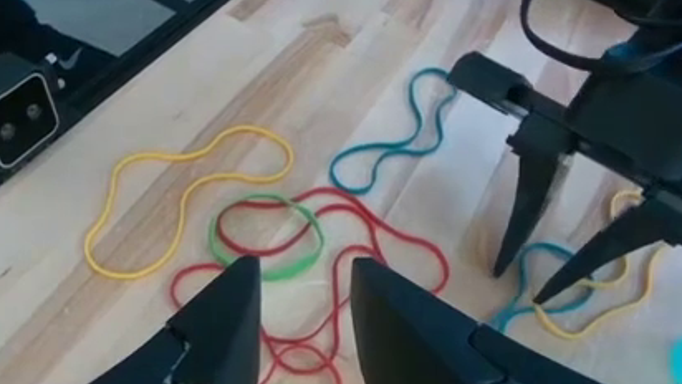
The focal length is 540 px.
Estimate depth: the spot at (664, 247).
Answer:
35.7cm.
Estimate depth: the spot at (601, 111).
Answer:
26.0cm.
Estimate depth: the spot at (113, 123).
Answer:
31.5cm.
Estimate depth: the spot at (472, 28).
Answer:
45.3cm.
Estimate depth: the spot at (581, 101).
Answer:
26.5cm.
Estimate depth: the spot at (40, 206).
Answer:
27.2cm.
